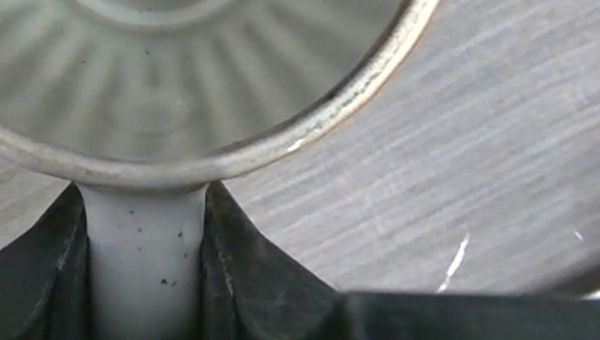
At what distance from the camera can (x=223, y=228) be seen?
110 millimetres

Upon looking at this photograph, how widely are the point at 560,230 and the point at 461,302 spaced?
0.755ft

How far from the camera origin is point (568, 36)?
0.766 ft

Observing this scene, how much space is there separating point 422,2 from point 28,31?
0.071 metres

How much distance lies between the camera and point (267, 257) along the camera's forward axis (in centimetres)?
9.9

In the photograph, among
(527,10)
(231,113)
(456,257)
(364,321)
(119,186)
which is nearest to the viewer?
(364,321)

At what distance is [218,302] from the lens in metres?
0.091

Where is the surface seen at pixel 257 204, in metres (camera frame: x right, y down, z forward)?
(-0.015, 0.011, 0.235)

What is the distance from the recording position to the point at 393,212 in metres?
0.243

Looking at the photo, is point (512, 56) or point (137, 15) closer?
point (137, 15)

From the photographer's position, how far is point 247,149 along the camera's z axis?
102 millimetres

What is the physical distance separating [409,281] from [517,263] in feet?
0.118

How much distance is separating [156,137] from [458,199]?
0.148 m

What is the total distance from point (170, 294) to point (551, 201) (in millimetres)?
171

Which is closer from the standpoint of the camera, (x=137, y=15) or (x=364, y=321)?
(x=364, y=321)

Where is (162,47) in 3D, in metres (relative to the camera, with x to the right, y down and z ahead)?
(-0.028, -0.025, 0.137)

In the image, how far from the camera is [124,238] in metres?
0.108

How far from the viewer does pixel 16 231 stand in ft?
0.737

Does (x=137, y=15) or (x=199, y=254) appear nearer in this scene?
(x=199, y=254)

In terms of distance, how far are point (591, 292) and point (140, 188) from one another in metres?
0.205

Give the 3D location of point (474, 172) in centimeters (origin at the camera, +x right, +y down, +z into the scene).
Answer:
(5.5, 0.0, 24.3)

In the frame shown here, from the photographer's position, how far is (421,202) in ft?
0.798

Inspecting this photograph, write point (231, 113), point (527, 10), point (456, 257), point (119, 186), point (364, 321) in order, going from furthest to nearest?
point (456, 257) → point (527, 10) → point (231, 113) → point (119, 186) → point (364, 321)
